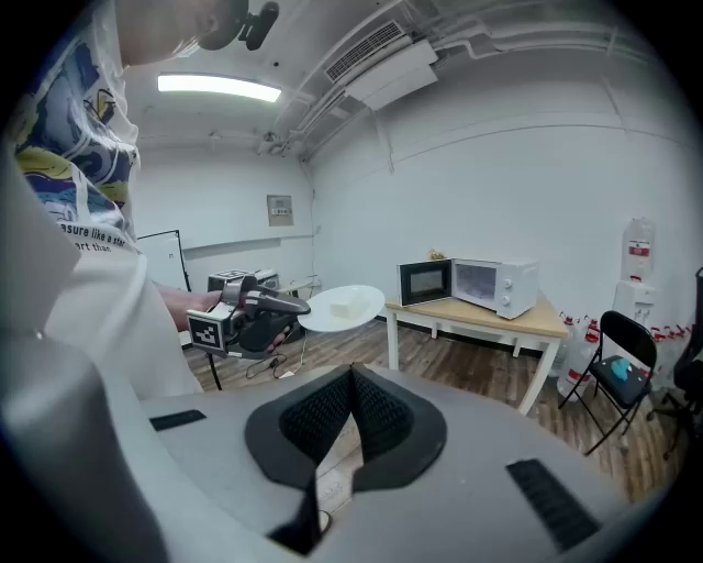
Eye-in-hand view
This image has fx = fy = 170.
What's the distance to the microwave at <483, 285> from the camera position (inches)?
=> 28 in.
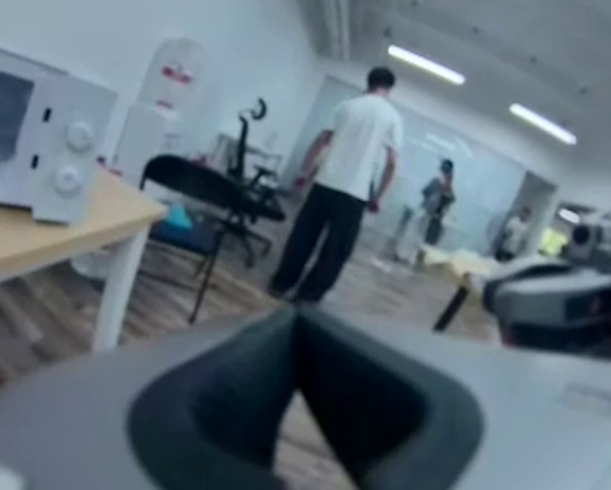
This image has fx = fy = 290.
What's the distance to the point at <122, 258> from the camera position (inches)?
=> 27 in.
